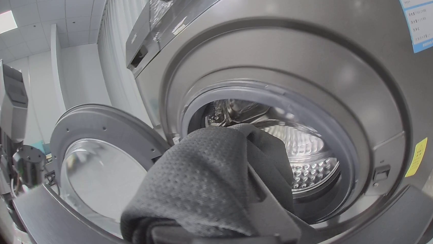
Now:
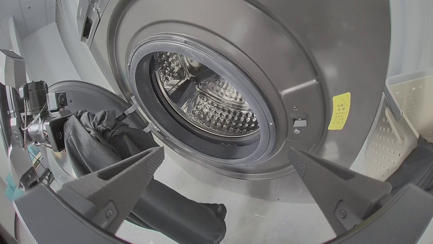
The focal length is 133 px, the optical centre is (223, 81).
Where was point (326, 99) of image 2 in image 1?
[410, 147]
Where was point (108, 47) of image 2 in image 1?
[162, 82]
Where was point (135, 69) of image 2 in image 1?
[194, 112]
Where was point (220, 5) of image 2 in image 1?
[333, 58]
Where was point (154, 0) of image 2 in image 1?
[245, 41]
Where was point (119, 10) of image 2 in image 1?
[190, 46]
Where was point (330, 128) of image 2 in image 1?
[407, 175]
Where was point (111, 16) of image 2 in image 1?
[178, 50]
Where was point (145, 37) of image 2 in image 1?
[221, 81]
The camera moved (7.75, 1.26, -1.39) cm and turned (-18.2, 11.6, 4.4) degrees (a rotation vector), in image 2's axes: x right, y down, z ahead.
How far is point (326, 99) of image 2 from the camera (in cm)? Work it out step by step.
Same point in image 1: (410, 147)
Lens distortion: too large to triangulate
Depth ≈ 11.6 cm
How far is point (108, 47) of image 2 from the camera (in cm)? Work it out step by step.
Same point in image 1: (162, 82)
Lens distortion: too large to triangulate
Depth ≈ 22.8 cm
